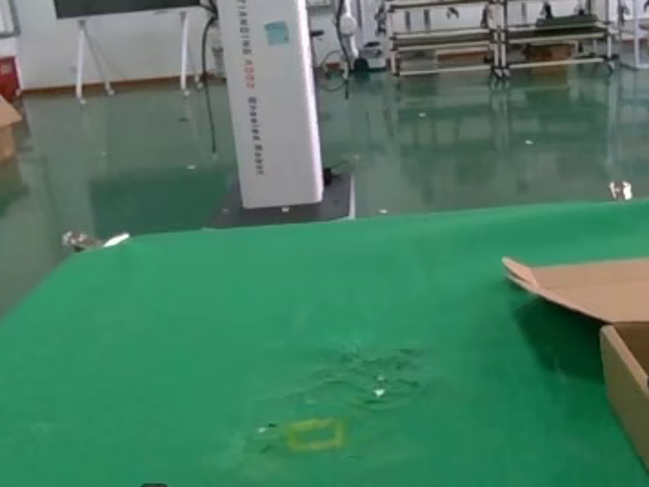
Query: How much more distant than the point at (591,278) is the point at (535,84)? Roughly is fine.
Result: The depth of the point at (535,84) minus the depth of the point at (591,278) comes out to 15 ft.
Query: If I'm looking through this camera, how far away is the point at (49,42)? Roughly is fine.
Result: From where the picture was taken, the point at (49,42) is about 23 ft away.
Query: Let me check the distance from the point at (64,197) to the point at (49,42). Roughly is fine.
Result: The point at (49,42) lies at a distance from the point at (64,197) of about 12 ft.
